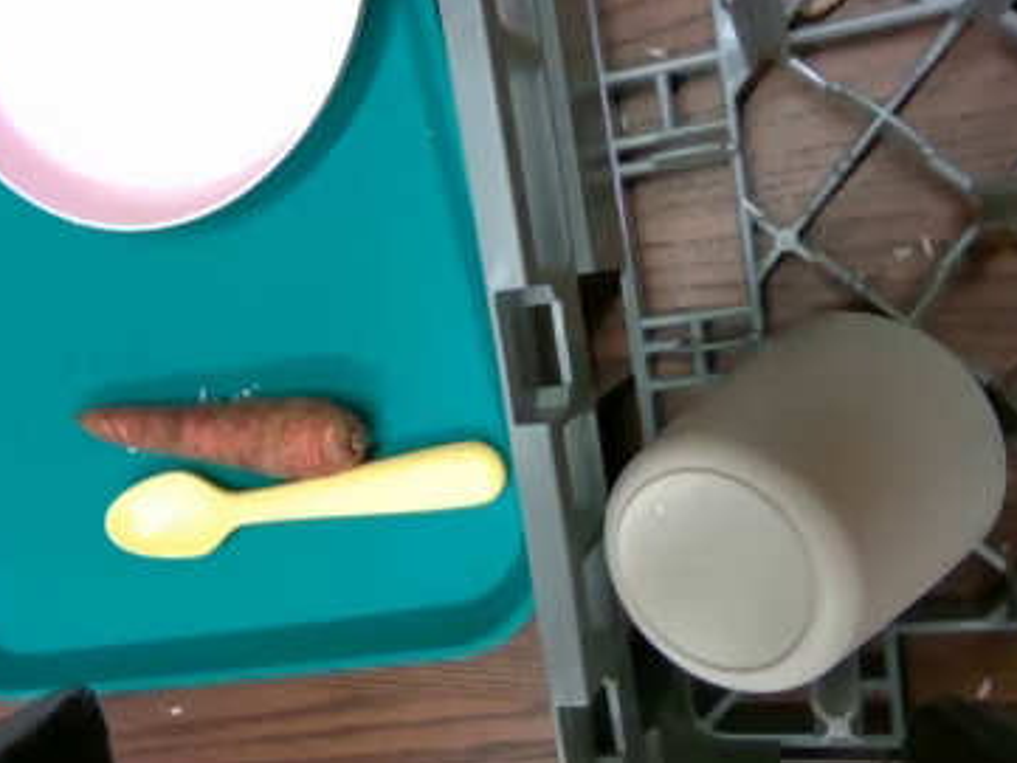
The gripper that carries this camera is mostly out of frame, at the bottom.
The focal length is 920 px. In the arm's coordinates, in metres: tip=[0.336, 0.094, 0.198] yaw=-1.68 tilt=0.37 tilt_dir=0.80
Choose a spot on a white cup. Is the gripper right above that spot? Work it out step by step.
White cup: at (807, 496)
Spot straight below the gripper: (643, 484)
Error right in the picture: about 0.032 m
Error up in the picture: about 0.003 m
Picture right, in the arm's axes = (cos(yaw), sin(yaw)) = (cos(-1.68), sin(-1.68)) = (-0.109, -0.994)
Picture up, in the arm's axes = (-sin(yaw), cos(yaw)) = (0.994, -0.109)
Move = error right * picture right + error up * picture up = 0.032 * (-0.109, -0.994) + 0.003 * (0.994, -0.109) = (-0.001, -0.032) m
Target = tip + move = (0.336, 0.094) + (-0.001, -0.032) = (0.335, 0.062) m
Distance to move = sqrt((-0.001)^2 + (-0.032)^2) = 0.032 m
Lined up (within 0.02 m)? 0.032 >= 0.02, so no
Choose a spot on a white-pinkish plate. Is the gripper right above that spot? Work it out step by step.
White-pinkish plate: at (130, 29)
Spot straight below the gripper: (643, 484)
Error right in the picture: about -0.200 m
Error up in the picture: about 0.117 m
Picture right, in the arm's axes = (cos(yaw), sin(yaw)) = (cos(-1.68), sin(-1.68)) = (-0.109, -0.994)
Picture up, in the arm's axes = (-sin(yaw), cos(yaw)) = (0.994, -0.109)
Move = error right * picture right + error up * picture up = -0.200 * (-0.109, -0.994) + 0.117 * (0.994, -0.109) = (0.138, 0.186) m
Target = tip + move = (0.336, 0.094) + (0.138, 0.186) = (0.474, 0.280) m
Distance to move = sqrt(0.138^2 + 0.186^2) = 0.232 m
Lined up (within 0.02 m)? 0.232 >= 0.02, so no
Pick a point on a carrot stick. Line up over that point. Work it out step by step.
Carrot stick: at (294, 437)
Spot straight below the gripper: (643, 484)
Error right in the picture: about -0.128 m
Error up in the picture: about -0.019 m (measured in the arm's xy plane; from this camera angle, the point appears above the landing spot)
Picture right, in the arm's axes = (cos(yaw), sin(yaw)) = (cos(-1.68), sin(-1.68)) = (-0.109, -0.994)
Picture up, in the arm's axes = (-sin(yaw), cos(yaw)) = (0.994, -0.109)
Move = error right * picture right + error up * picture up = -0.128 * (-0.109, -0.994) + (-0.019) * (0.994, -0.109) = (-0.005, 0.129) m
Target = tip + move = (0.336, 0.094) + (-0.005, 0.129) = (0.331, 0.223) m
Distance to move = sqrt((-0.005)^2 + 0.129^2) = 0.129 m
Already lined up (within 0.02 m)? 0.129 >= 0.02, so no
